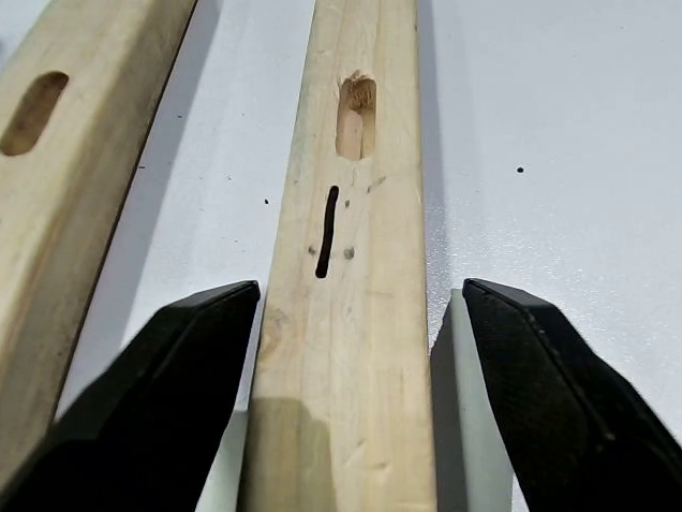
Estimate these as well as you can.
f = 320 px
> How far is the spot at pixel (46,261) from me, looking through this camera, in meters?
About 0.094 meters
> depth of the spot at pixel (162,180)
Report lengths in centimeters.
About 13.2 centimeters
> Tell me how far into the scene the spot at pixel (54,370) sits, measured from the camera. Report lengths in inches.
About 3.9 inches
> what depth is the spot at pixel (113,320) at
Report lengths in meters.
About 0.110 meters
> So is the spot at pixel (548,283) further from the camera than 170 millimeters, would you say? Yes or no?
No
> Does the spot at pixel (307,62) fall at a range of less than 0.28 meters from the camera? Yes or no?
Yes
